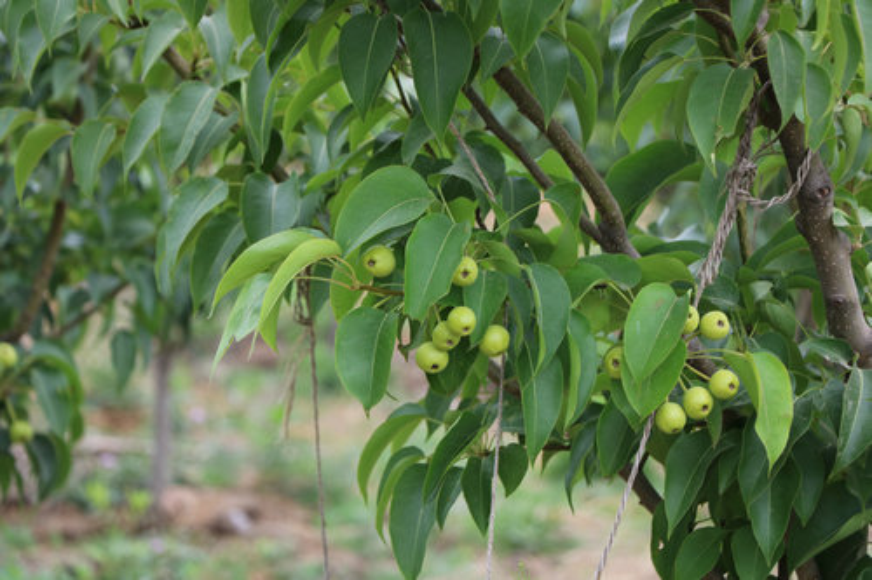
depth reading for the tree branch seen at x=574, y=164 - 106.1 cm.
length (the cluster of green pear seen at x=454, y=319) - 10.3 cm.
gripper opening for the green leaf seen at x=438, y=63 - 3.7 cm.
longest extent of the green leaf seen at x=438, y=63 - 7.9 cm.
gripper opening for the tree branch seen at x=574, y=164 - 1.3 cm.
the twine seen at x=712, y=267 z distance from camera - 100.5 cm.
